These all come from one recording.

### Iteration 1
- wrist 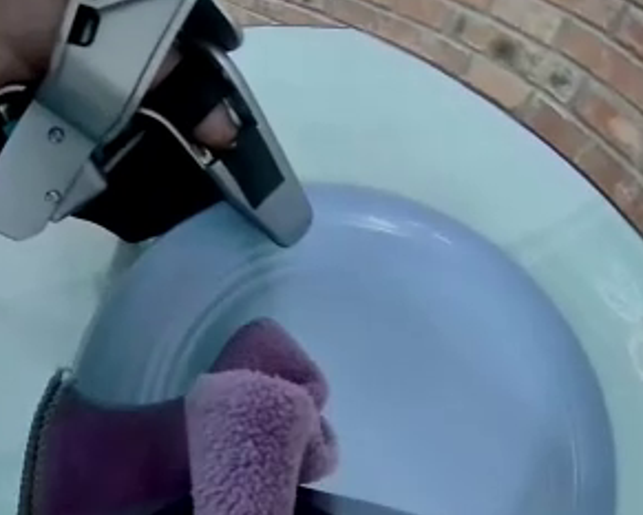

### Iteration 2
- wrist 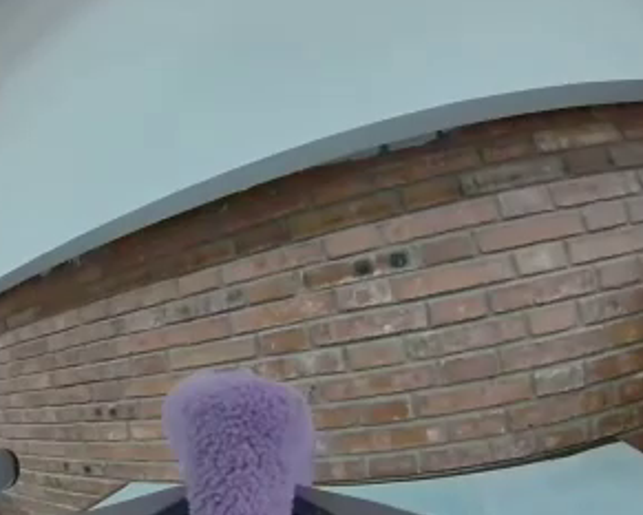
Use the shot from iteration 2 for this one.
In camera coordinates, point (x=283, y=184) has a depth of 757 mm.
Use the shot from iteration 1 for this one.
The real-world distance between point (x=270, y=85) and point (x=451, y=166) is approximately 214 mm.
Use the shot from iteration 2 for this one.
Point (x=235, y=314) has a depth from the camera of 722 mm.
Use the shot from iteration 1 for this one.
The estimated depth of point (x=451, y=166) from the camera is 327 mm.
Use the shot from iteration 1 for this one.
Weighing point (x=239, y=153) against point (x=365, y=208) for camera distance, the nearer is point (x=239, y=153).
